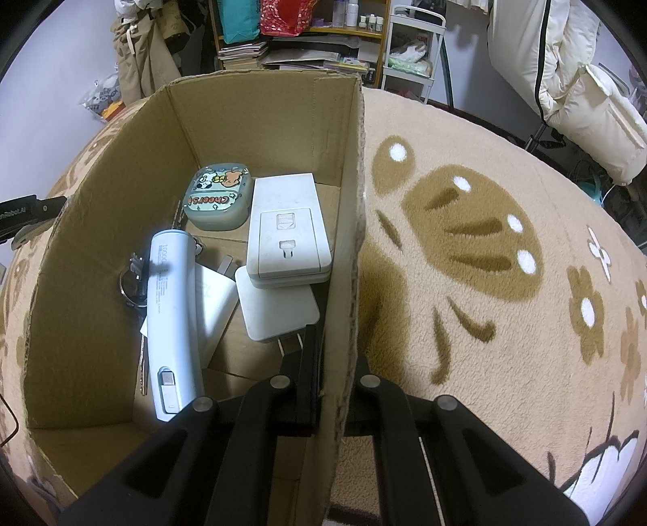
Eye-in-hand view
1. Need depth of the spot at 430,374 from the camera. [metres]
0.159 metres
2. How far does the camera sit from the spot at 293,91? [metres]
0.135 metres
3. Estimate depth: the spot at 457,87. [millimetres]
870 millimetres
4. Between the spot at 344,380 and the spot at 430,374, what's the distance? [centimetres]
12.3 centimetres
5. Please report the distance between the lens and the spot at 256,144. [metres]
0.181 metres
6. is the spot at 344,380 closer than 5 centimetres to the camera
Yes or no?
no
